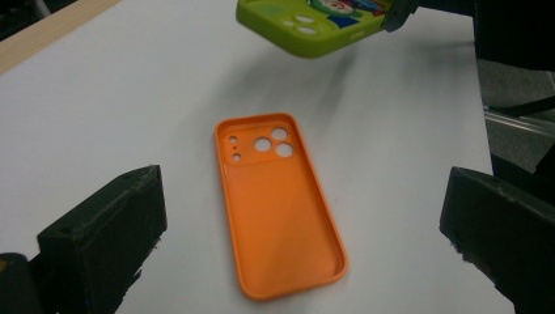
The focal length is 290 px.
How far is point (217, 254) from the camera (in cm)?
20.0
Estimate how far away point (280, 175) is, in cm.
24.1
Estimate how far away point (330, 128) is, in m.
0.282
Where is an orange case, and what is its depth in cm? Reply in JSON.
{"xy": [278, 203], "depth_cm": 22.5}
